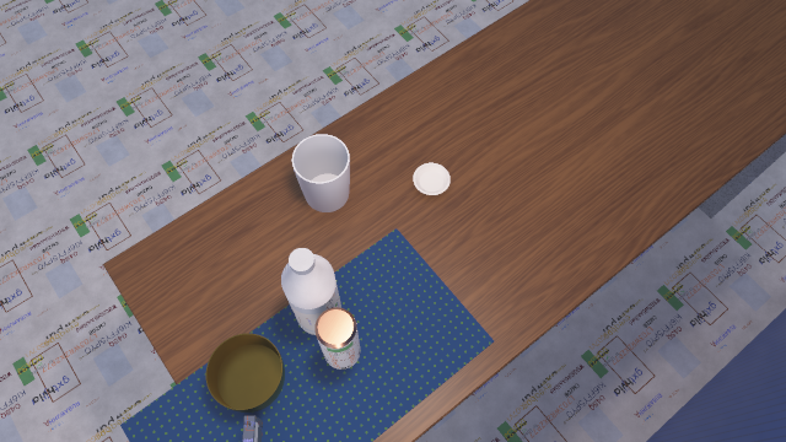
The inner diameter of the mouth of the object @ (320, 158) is 8.1 centimetres.
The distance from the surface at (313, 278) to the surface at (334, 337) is 8.2 centimetres.
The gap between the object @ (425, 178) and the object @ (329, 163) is 10.5 centimetres.
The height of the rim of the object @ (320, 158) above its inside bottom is 10.5 centimetres.
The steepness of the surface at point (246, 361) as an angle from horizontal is 0 deg.
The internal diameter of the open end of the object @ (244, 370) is 10.0 centimetres.
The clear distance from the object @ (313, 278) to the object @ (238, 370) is 4.7 centimetres.
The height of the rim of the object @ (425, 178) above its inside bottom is 0.8 centimetres.
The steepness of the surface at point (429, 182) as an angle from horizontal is 1 deg.
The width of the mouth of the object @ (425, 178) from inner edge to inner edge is 5.4 centimetres.
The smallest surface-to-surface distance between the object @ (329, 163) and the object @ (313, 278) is 12.8 centimetres.
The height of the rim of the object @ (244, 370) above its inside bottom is 4.3 centimetres.
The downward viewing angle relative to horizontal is 65 deg.
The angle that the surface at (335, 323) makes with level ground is 0 deg.
